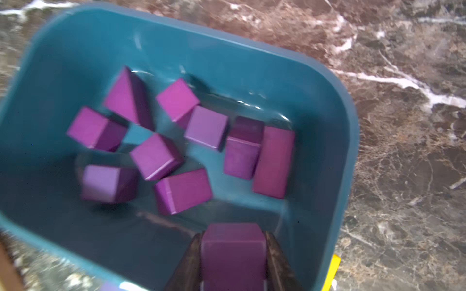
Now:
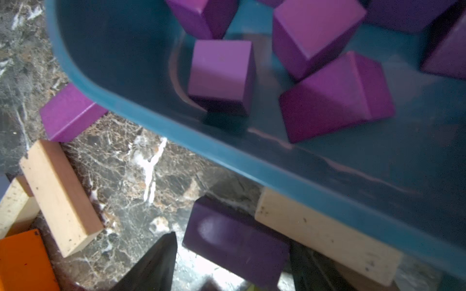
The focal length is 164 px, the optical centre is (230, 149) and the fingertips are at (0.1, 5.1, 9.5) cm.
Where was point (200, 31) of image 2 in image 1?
[97, 150]
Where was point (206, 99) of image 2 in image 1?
[92, 200]
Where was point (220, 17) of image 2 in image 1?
[111, 140]
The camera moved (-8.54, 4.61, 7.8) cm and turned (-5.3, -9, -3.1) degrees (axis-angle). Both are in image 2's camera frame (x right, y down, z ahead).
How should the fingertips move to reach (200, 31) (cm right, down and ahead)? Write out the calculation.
Match in image 1: (97, 150)
Lens distortion: small, but non-square pixels can throw off triangulation
Depth by eye ≈ 10.6 cm
Right of the camera ≈ -2.0 cm
Down from the camera ≈ -7.1 cm
Offset = (right, down, depth) - fingertips = (-2.0, -7.1, 10.6) - (0.1, 5.1, 9.5) = (-2.1, -12.2, 1.1) cm
Between the fingers? no
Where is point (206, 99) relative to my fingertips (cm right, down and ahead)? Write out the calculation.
Match in image 1: (92, 200)
Lens distortion: small, but non-square pixels can throw off triangulation
Depth by eye ≈ 8.7 cm
Right of the camera = (x - centre x) * depth / focal length = (206 - 230) * 8.7 / 164 = -1.3 cm
Down from the camera = (y - centre y) * depth / focal length = (99 - 149) * 8.7 / 164 = -2.7 cm
Offset = (right, down, depth) - fingertips = (-1.3, -2.7, 8.7) - (0.1, 5.1, 9.5) = (-1.4, -7.8, -0.8) cm
Between the fingers? no
